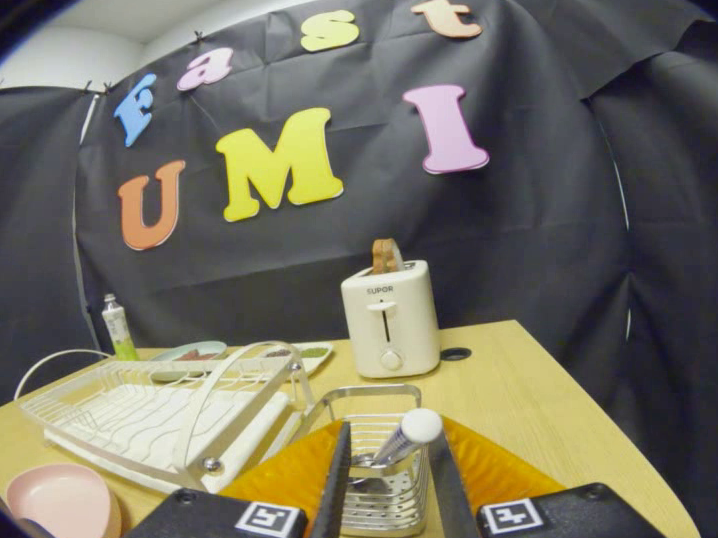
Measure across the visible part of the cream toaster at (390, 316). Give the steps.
Real span ≈ 12.1 cm
Endpoints: (346, 324), (434, 310)
Span in the image = √((434 - 346)² + (324 - 310)²) = 89 px
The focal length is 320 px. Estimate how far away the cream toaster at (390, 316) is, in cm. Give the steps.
Distance from the camera = focal length · real span / span in the image = 320 · 12.1 / 89 = 43.5 cm
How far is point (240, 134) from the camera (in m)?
0.71
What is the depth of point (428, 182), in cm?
70.7
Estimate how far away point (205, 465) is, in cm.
15.9
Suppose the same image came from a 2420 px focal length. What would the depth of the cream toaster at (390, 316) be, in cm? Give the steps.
Distance from the camera = focal length · real span / span in the image = 2420 · 12.1 / 89 = 329.0 cm
